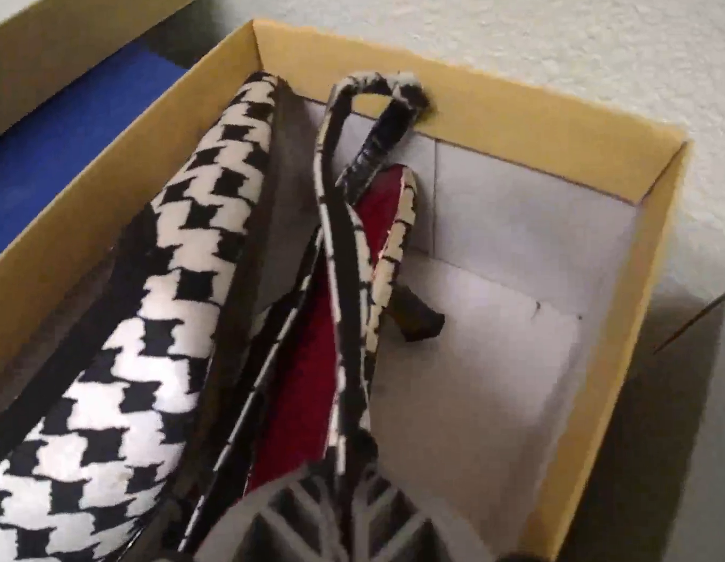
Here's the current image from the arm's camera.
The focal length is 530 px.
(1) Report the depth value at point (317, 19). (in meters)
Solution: 0.241 metres
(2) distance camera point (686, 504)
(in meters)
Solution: 0.117 metres
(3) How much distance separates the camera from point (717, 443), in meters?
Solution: 0.129 metres
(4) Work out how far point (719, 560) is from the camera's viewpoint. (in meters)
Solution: 0.110 metres
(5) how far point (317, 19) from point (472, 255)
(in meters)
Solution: 0.133 metres
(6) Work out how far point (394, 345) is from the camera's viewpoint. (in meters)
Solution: 0.243 metres
